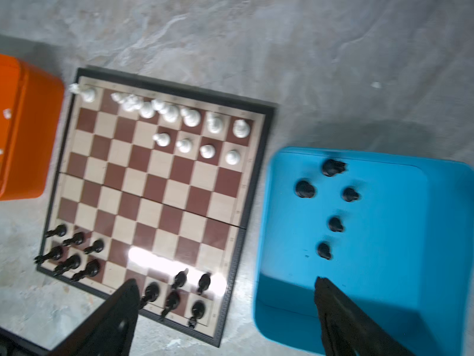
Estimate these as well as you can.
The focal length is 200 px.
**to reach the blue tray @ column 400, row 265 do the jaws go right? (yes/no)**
Yes.

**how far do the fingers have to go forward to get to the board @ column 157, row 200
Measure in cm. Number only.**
16.2

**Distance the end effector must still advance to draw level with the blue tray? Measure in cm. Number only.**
9.8

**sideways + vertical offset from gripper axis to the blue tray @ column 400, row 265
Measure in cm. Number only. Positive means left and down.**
(-20.2, +10.2)

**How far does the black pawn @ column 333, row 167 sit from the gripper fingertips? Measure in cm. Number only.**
18.1

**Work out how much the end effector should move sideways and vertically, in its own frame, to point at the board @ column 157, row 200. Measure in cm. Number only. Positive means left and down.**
(+8.7, +6.1)

